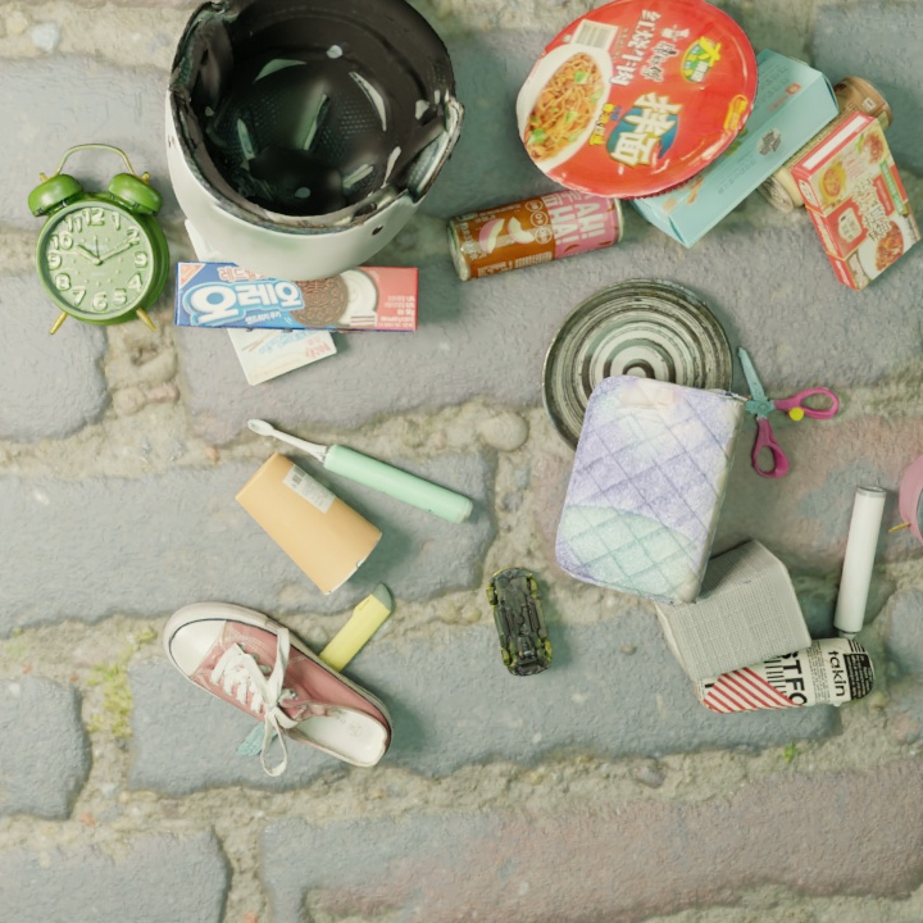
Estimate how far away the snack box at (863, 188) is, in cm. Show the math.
Edges: (831, 127), (887, 268)
Physical span ≈ 13.2 cm
Span in pixels = √((887 - 831)² + (268 - 127)²) = 152 px
Focal length ≈ 1180 px
Depth = focal length · physical span / span in pixels = 1180 · 13.2 / 152 = 102.5 cm
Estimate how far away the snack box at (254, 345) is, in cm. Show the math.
Edges: (189, 219), (257, 385)
Physical span ≈ 15.9 cm
Span in pixels = √((257 - 189)² + (385 - 219)²) = 179 px
Depth = focal length · physical span / span in pixels = 1180 · 15.9 / 179 = 104.8 cm
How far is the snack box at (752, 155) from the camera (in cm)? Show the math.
Edges: (811, 67), (667, 234)
Physical span ≈ 19.1 cm
Span in pixels = √((811 - 667)² + (234 - 67)²) = 221 px
Depth = focal length · physical span / span in pixels = 1180 · 19.1 / 221 = 102.0 cm
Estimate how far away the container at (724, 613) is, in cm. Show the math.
Edges: (664, 635), (794, 588)
Physical span ≈ 13.0 cm
Span in pixels = √((794 - 664)² + (635 - 588)²) = 138 px
Depth = focal length · physical span / span in pixels = 1180 · 13.0 / 138 = 111.2 cm
